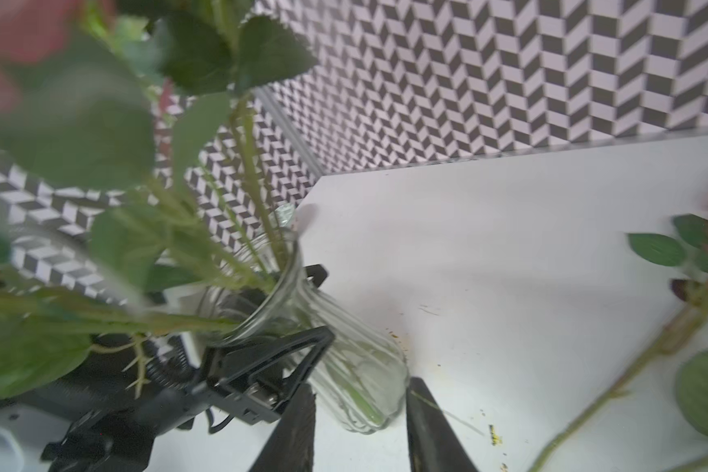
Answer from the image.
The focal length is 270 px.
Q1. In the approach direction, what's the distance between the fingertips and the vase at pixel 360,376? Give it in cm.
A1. 11.0 centimetres

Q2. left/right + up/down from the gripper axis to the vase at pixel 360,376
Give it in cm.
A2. 2.1 centimetres right; 13.5 centimetres down

